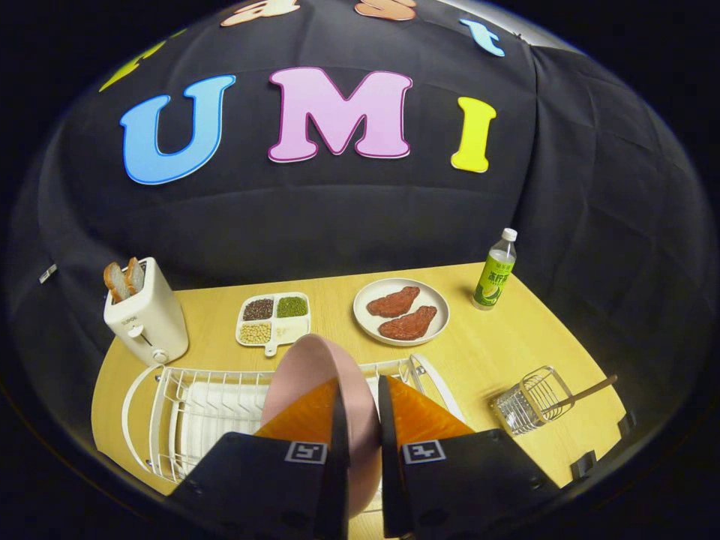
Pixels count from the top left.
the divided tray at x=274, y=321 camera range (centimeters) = 46
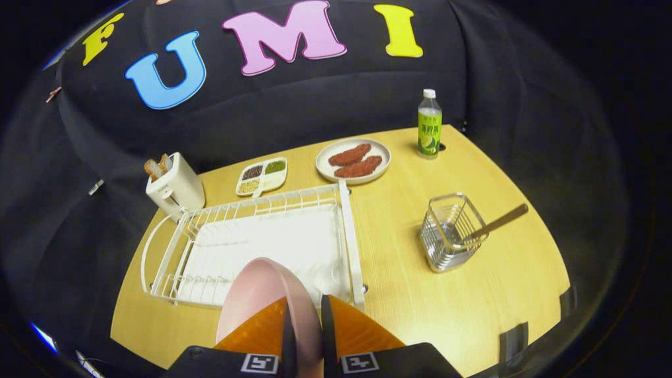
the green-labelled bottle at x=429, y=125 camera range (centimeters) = 49
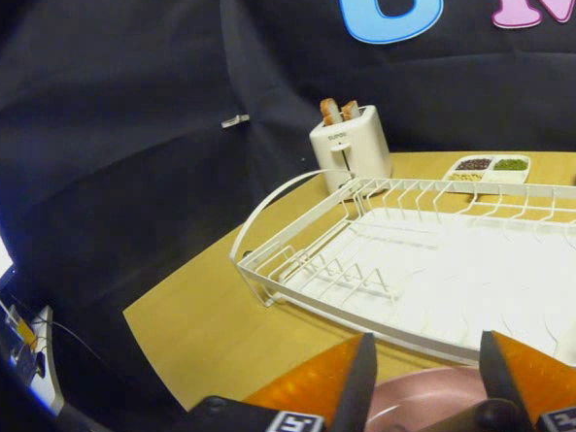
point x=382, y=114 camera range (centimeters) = 76
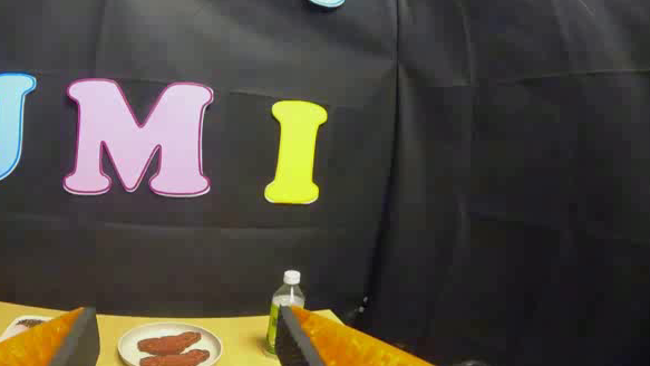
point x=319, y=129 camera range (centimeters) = 97
